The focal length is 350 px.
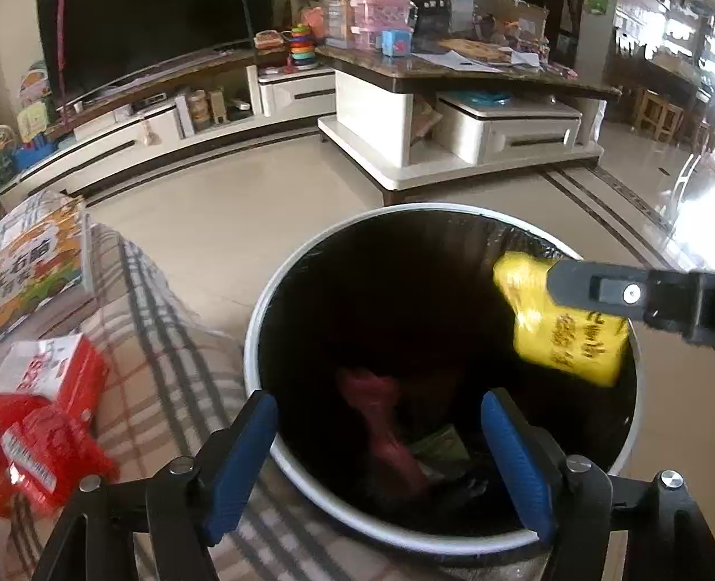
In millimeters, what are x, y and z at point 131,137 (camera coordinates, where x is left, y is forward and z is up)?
(1010, 1219, 681)

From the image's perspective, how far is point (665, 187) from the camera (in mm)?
1389

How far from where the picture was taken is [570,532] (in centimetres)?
4.6

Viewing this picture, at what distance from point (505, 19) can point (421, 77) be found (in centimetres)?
95.2

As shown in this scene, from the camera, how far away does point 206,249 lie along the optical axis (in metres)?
1.015

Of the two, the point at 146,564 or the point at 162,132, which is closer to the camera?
the point at 146,564

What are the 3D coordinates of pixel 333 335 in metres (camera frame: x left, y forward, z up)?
(0.014, 0.214, -0.028)

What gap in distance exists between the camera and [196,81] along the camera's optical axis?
4.277 ft

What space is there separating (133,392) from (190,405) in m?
0.040

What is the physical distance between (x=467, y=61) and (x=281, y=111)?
2.845 feet

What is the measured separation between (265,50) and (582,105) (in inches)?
58.27

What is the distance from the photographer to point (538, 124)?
1.059 m

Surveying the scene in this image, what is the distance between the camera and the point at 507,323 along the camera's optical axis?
231 mm

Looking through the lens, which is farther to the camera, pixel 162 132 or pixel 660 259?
pixel 162 132

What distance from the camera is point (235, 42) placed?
1264 mm

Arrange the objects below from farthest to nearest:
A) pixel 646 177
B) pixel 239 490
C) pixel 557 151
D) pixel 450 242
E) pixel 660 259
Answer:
pixel 646 177 → pixel 557 151 → pixel 660 259 → pixel 450 242 → pixel 239 490

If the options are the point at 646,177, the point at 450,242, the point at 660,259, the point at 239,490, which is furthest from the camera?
the point at 646,177

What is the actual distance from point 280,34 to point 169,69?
0.536 meters

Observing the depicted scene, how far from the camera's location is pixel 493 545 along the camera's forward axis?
0.086 m

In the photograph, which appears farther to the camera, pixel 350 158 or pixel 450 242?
pixel 350 158

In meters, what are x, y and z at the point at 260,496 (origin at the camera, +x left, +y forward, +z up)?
(0.039, 0.116, -0.078)

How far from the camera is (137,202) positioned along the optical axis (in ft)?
4.108

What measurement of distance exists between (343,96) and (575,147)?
1053 mm
